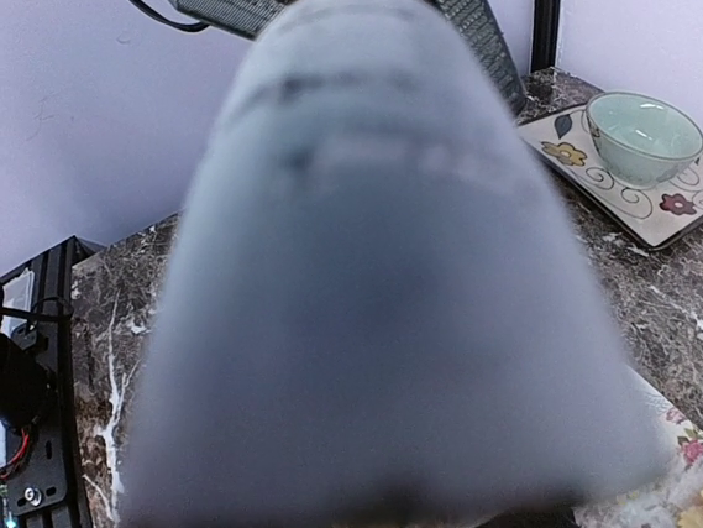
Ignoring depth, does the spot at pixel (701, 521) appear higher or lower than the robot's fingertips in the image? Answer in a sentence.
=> The spot at pixel (701, 521) is lower in the image.
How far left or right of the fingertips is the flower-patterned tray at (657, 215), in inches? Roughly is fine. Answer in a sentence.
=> The lateral move that lines the hand up with the flower-patterned tray at (657, 215) is 10 in to the right.
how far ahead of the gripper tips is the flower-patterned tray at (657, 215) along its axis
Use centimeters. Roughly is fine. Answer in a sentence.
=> The approach depth from the fingertips to the flower-patterned tray at (657, 215) is about 25 cm.
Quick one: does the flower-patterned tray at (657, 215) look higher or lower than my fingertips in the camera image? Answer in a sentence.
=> In the camera image, the flower-patterned tray at (657, 215) appears higher than the fingertips.
